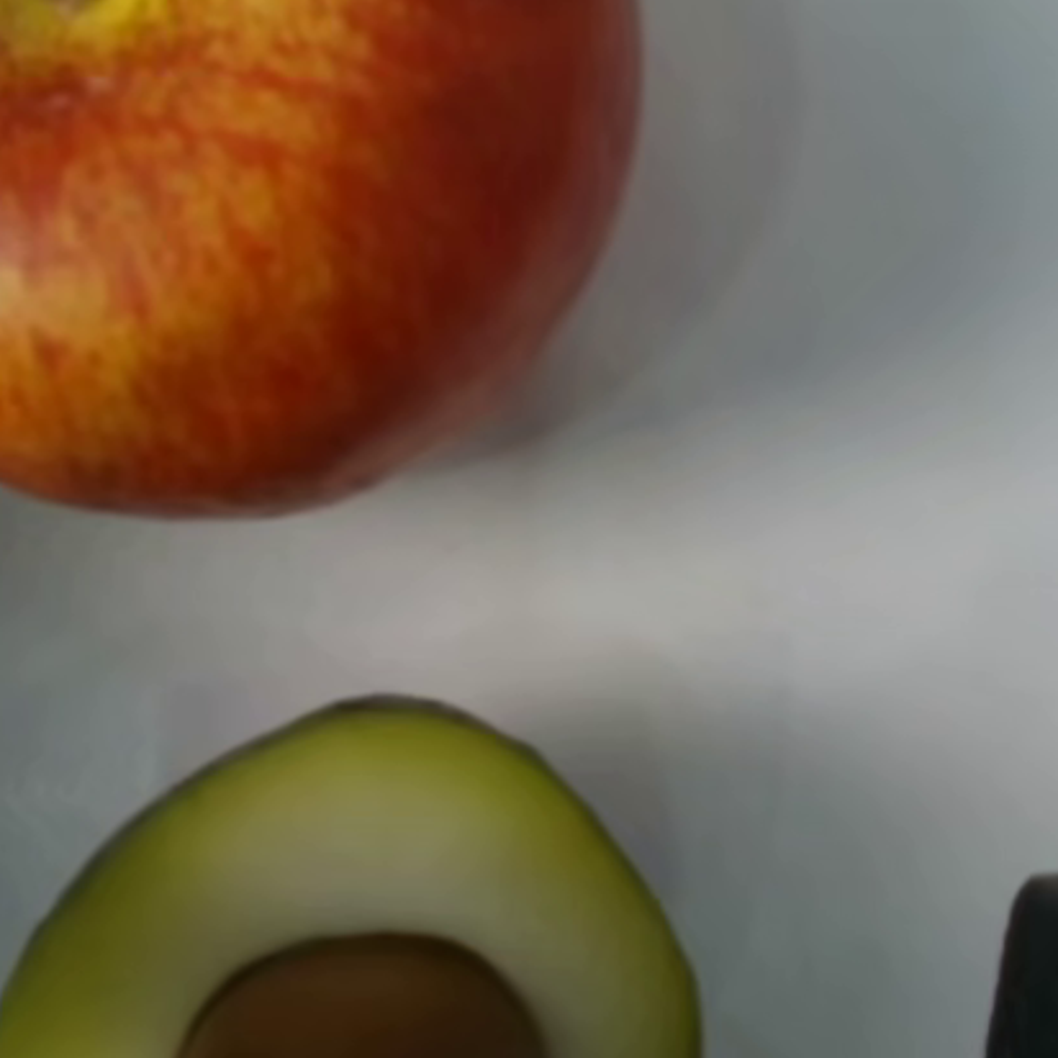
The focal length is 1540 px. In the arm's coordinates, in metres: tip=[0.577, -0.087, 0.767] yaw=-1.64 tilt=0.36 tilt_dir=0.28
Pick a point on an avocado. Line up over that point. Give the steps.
Avocado: at (345, 943)
Spot straight below the gripper: (396, 899)
Gap right in the image ≈ -0.005 m
Gap up in the image ≈ -0.003 m
Image right, in the arm's axes = (cos(yaw), sin(yaw)) = (cos(-1.64), sin(-1.64)) = (-0.069, -0.998)
Image up, in the arm's axes = (-sin(yaw), cos(yaw)) = (0.998, -0.069)
Move = gap right × image right + gap up × image up = -0.005 × (-0.069, -0.998) + (-0.003) × (0.998, -0.069) = (-0.003, 0.005) m
Goal = tip + move = (0.577, -0.087) + (-0.003, 0.005) = (0.574, -0.082) m
Length of the move = √((-0.003)² + 0.005²) = 0.006 m
Lined up to begin with (within 0.02 m)? 0.006 < 0.02, so yes
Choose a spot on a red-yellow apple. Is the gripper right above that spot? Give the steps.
Red-yellow apple: at (139, 199)
Spot straight below the gripper: (396, 899)
Gap right in the image ≈ -0.015 m
Gap up in the image ≈ 0.054 m
Image right, in the arm's axes = (cos(yaw), sin(yaw)) = (cos(-1.64), sin(-1.64)) = (-0.069, -0.998)
Image up, in the arm's axes = (-sin(yaw), cos(yaw)) = (0.998, -0.069)
Move = gap right × image right + gap up × image up = -0.015 × (-0.069, -0.998) + 0.054 × (0.998, -0.069) = (0.055, 0.011) m
Goal = tip + move = (0.577, -0.087) + (0.055, 0.011) = (0.632, -0.076) m
Length of the move = √(0.055² + 0.011²) = 0.056 m
Lined up (within 0.02 m)? 0.056 ≥ 0.02, so no
